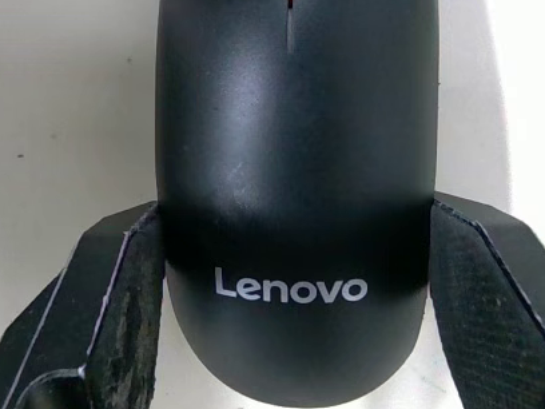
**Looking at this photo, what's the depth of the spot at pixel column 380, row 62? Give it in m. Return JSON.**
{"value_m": 0.087}

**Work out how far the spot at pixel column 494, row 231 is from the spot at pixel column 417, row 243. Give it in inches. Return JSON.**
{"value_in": 0.8}

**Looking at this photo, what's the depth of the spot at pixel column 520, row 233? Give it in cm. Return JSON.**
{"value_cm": 7.3}

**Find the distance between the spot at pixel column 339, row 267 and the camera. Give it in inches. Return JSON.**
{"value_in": 3.4}

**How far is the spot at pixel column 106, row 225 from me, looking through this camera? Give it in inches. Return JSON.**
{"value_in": 3.1}

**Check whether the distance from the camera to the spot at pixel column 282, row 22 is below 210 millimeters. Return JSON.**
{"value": true}

